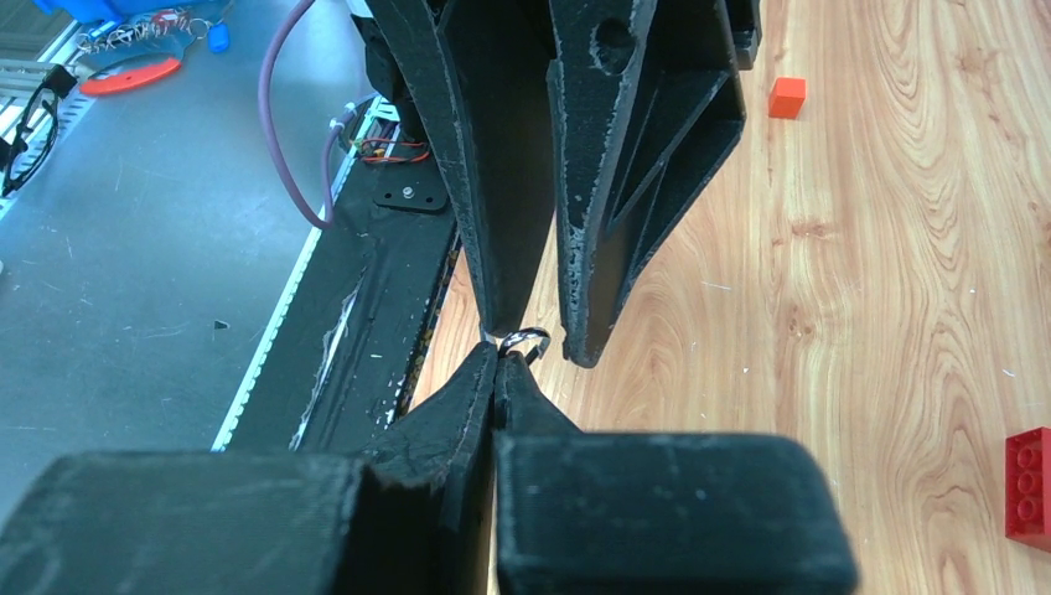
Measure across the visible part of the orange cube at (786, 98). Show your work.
True size ≈ 3.4 cm
Endpoints: (785, 118), (789, 78)
Size in the image = √((789 − 785)² + (118 − 78)²) = 40 px
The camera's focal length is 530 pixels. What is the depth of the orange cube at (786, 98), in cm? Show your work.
Depth = focal length × true size / size in the image = 530 × 3.4 / 40 = 45.0 cm
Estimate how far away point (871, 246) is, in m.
0.421
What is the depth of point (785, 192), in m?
0.453
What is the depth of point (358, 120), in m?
0.544
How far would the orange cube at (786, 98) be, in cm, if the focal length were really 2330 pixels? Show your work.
Depth = focal length × true size / size in the image = 2330 × 3.4 / 40 = 198.1 cm
